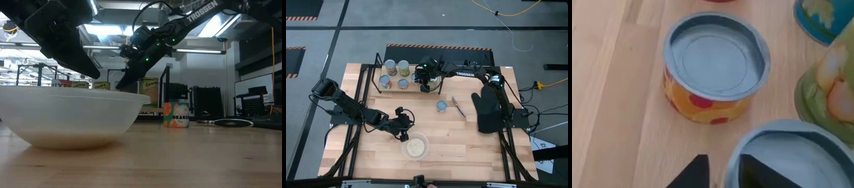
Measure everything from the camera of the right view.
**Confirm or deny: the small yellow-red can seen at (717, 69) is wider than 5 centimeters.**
Yes.

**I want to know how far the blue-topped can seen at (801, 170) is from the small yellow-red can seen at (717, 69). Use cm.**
7.7 centimeters.

